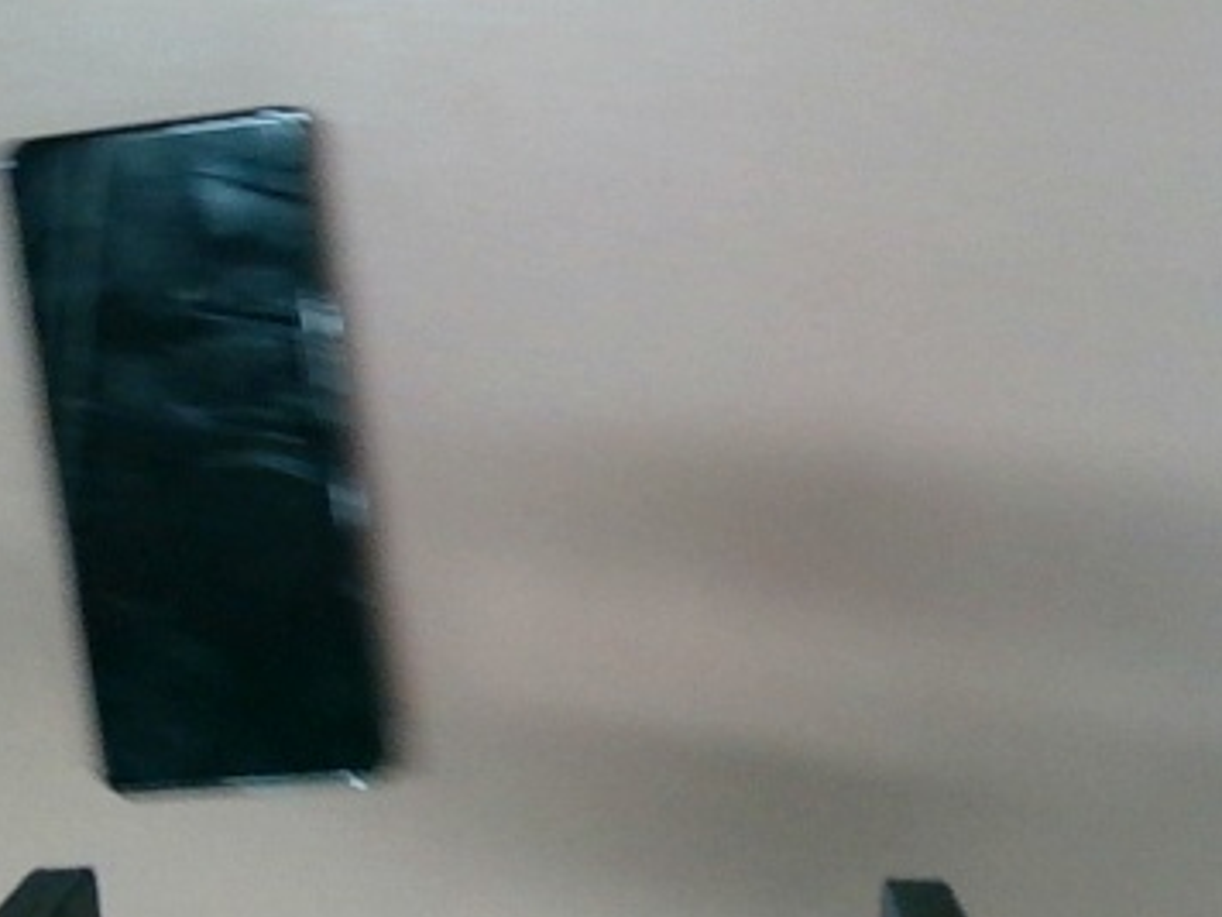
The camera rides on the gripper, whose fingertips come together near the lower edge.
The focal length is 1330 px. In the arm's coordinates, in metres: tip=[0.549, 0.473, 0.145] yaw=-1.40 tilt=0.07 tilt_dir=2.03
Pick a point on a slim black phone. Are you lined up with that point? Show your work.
Slim black phone: at (190, 327)
Where the gripper would land: (586, 592)
Error right in the picture ≈ -0.090 m
Error up in the picture ≈ 0.063 m
Picture right, in the arm's axes = (cos(yaw), sin(yaw)) = (cos(-1.40), sin(-1.40)) = (0.170, -0.985)
Picture up, in the arm's axes = (-sin(yaw), cos(yaw)) = (0.985, 0.170)
Move = error right × picture right + error up × picture up = -0.090 × (0.170, -0.985) + 0.063 × (0.985, 0.170) = (0.047, 0.099) m
Target = tip + move = (0.549, 0.473) + (0.047, 0.099) = (0.596, 0.572) m
Length of the move = √(0.047² + 0.099²) = 0.110 m
Lined up (within 0.02 m)? 0.110 ≥ 0.02, so no
